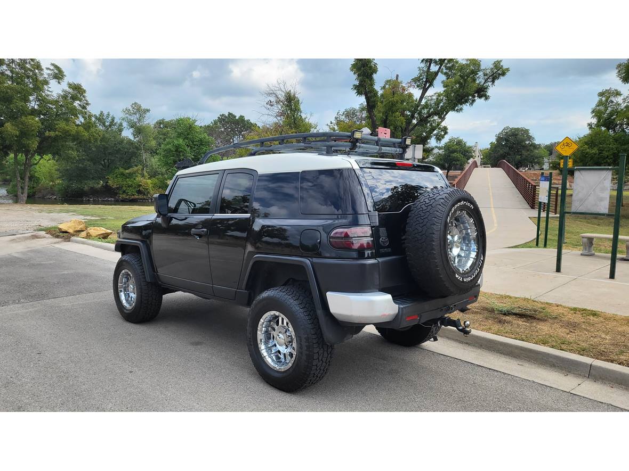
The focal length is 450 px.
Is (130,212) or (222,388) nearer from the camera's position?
(222,388)

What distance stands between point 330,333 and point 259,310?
2.39 ft

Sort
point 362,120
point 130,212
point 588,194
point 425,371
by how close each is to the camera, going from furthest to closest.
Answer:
point 362,120 > point 130,212 > point 588,194 > point 425,371

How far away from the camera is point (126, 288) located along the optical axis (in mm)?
5848

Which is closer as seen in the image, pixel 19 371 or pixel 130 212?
pixel 19 371

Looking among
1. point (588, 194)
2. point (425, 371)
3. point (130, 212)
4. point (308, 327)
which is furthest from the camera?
point (130, 212)

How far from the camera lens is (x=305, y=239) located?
143 inches

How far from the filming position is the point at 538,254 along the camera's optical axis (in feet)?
35.4

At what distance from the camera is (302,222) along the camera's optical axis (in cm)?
372

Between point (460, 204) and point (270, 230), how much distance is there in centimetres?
163

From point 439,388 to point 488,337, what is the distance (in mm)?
1251

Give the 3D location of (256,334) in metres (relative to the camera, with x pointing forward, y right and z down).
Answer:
(3.94, -0.51, 0.88)

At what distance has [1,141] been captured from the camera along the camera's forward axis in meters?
32.2

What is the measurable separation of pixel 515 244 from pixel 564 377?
32.6 feet

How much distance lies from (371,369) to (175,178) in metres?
3.20

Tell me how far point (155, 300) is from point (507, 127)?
8292cm

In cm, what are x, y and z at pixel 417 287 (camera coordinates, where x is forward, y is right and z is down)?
(372, 86, 44)

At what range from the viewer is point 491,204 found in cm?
2720

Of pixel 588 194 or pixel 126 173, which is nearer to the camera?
pixel 588 194

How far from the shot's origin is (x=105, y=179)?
59.9m

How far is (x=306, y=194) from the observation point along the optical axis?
3.79 metres

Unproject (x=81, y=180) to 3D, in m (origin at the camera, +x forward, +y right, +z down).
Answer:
(58.66, -30.64, -7.21)

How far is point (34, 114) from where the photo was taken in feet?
111
